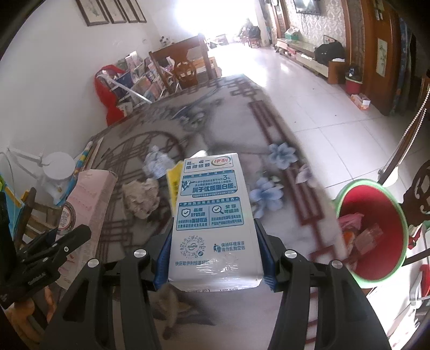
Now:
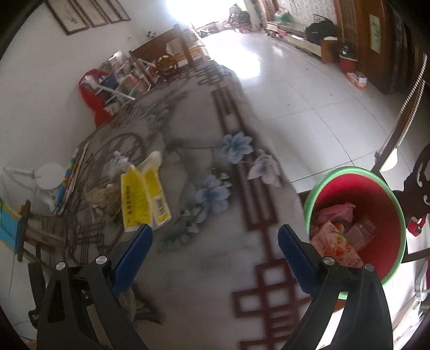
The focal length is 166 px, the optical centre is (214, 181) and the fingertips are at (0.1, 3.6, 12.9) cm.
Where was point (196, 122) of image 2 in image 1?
[239, 129]
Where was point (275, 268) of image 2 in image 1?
[325, 254]
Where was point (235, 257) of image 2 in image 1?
[292, 247]
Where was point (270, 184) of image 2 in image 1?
[315, 188]
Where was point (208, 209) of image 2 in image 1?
[264, 207]
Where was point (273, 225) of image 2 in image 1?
[321, 220]
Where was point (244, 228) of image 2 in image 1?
[298, 223]
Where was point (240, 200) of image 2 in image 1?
[292, 200]
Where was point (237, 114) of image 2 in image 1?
[278, 126]
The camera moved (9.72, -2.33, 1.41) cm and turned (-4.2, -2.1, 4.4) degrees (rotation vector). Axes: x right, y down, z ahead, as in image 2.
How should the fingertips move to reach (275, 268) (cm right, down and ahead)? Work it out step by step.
Match in image 1: (325, 254)
Lens distortion: too large to triangulate
Depth by eye: about 16.2 cm
Right of the camera: about 7.0 cm
Down from the camera: about 10.1 cm
From the fingertips = (right, down, depth) - fingertips = (7.0, 10.1, 16.2) - (0.1, 3.6, 12.9) = (6.9, 6.5, 3.3) cm
Would closing now pinch that exact spot? no
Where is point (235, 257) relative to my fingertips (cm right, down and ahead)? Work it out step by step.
Match in image 1: (292, 247)
Lens distortion: too large to triangulate
Depth by eye: about 18.6 cm
Right of the camera: about 2.6 cm
Down from the camera: about 9.4 cm
From the fingertips = (right, down, depth) - fingertips = (2.6, 9.4, 18.6) - (0.1, 3.6, 12.9) = (2.5, 5.8, 5.7) cm
Would closing now pinch that exact spot? no
